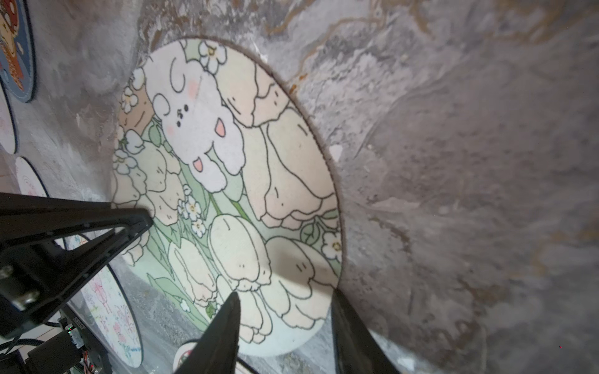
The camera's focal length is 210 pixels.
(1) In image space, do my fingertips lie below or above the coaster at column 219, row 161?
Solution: Below
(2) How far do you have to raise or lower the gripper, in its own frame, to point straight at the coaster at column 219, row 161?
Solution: Up 0.047 m
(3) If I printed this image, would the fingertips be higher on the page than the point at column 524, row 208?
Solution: No
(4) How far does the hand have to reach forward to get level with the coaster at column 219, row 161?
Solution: 0.044 m
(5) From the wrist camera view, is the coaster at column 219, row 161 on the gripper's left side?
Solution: Yes
